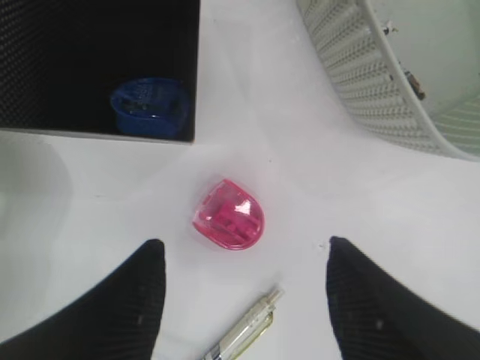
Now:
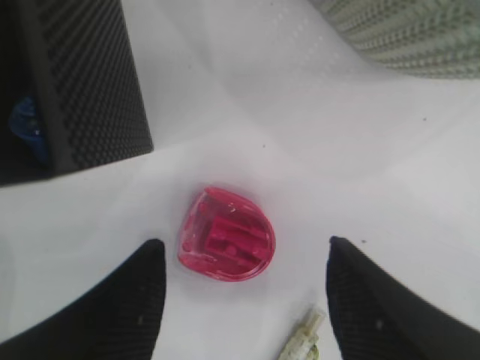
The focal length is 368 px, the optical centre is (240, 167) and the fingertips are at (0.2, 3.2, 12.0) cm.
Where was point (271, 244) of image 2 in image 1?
[261, 230]
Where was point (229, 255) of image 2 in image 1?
[229, 230]
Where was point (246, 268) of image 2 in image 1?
[239, 241]
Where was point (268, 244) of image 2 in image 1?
[258, 229]
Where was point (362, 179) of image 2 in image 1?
[334, 201]
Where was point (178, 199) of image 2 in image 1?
[202, 182]
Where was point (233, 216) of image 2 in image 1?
[238, 204]
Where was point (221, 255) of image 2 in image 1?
[224, 228]
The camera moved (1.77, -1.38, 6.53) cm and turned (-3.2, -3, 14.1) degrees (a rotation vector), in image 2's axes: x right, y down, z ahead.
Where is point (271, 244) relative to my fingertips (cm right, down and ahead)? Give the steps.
In image 1: (261, 230)
Lens distortion: small
Corrected for the turn = (261, 230) rotated by (3.2, 3, -14.1) degrees = (292, 200)
Shift in y = 200 - 244 = -44 px
Pixels from centre = 200 - 167 = 33 px
Depth = (focal length × move down - pixels from centre × move ahead) / shift = (368 × (-1.38) - 33 × 6.53) / (-44) = (-507.84 - 215.49) / (-44) = -723.33 / (-44) = 16.4 cm
Right of the camera = (x - centre x) × depth / focal length = (271 - 240) × 16.4 / 368 = 1.4 cm
Down from the camera = (y - centre y) × depth / focal length = (244 - 167) × 16.4 / 368 = 3.4 cm
Offset = (right, down, depth) - fingertips = (1.4, 3.4, 16.4) - (0.2, 3.2, 12.0) = (1.2, 0.2, 4.4) cm
Would closing now pinch that exact spot? no
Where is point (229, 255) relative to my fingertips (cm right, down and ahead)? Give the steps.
In image 1: (229, 230)
Lens distortion: small
Corrected for the turn = (229, 230) rotated by (3.2, 3, -14.1) degrees = (261, 208)
Shift in y = 208 - 255 = -47 px
Pixels from centre = 208 - 167 = 41 px
Depth = (focal length × move down - pixels from centre × move ahead) / shift = (368 × (-1.38) - 41 × 6.53) / (-47) = (-507.84 - 267.73) / (-47) = -775.57 / (-47) = 16.5 cm
Right of the camera = (x - centre x) × depth / focal length = (229 - 240) × 16.5 / 368 = -0.5 cm
Down from the camera = (y - centre y) × depth / focal length = (255 - 167) × 16.5 / 368 = 3.9 cm
Offset = (right, down, depth) - fingertips = (-0.5, 3.9, 16.5) - (0.2, 3.2, 12.0) = (-0.7, 0.7, 4.5) cm
Would closing now pinch that exact spot? no
